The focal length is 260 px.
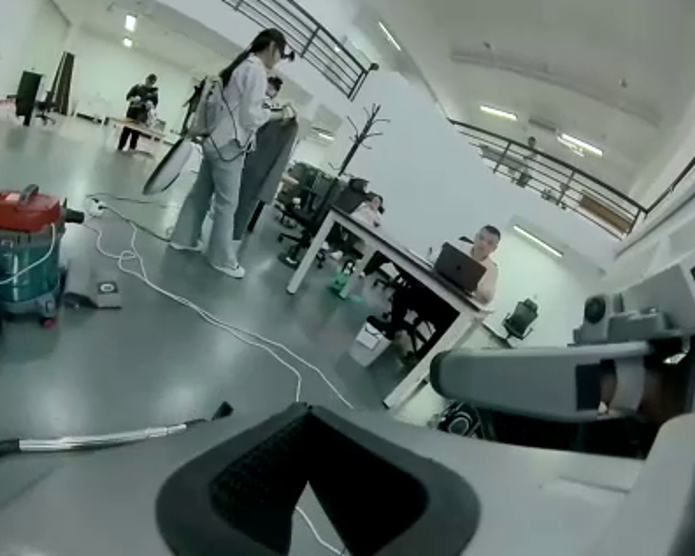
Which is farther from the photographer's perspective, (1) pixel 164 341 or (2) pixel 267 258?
(2) pixel 267 258

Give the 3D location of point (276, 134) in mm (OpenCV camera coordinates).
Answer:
(-439, -947, 1548)

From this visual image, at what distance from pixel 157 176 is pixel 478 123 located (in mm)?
8535

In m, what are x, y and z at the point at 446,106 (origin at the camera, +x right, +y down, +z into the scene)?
(3.088, -5.044, 6.965)

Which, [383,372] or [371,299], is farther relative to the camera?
[371,299]

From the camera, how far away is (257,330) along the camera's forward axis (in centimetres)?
137.6

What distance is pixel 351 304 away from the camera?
8.455 feet

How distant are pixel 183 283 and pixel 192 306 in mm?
221

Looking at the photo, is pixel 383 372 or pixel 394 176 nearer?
pixel 383 372

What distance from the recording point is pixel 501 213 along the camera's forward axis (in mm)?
3640

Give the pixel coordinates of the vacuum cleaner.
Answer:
[21,249]

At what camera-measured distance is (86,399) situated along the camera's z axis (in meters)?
0.529

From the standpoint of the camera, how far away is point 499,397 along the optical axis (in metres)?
0.101

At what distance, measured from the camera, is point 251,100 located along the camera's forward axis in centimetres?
128.2

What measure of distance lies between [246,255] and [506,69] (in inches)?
293.28

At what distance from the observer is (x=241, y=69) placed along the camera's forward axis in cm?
119.3

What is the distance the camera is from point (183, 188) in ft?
9.753

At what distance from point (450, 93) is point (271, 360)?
855.9 centimetres
